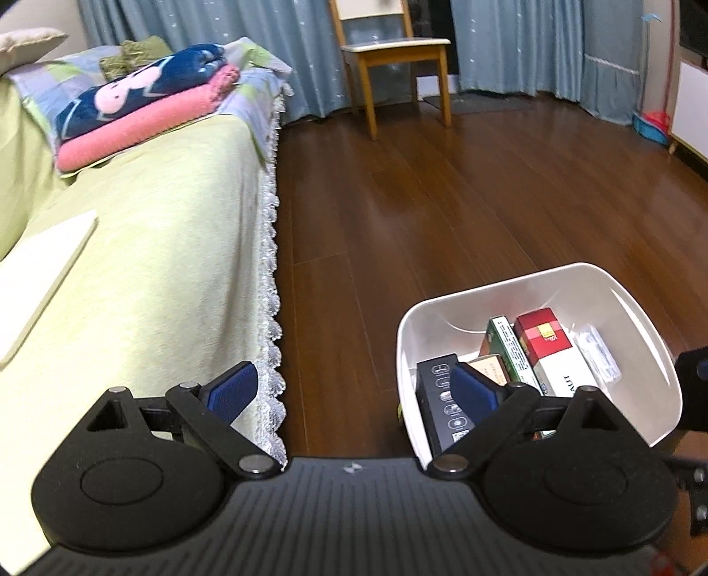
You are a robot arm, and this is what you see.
The spot at 384,349 nearer to the lens than the spot at 418,143? (yes/no)
Yes.
How far does the camera sit from the spot at 472,69?
151.6 cm.
does the camera sit more than 2 cm from the spot at 396,521
(yes/no)
Yes.
From where this photo was taken, how far away is the spot at 329,382?
61.3 cm.
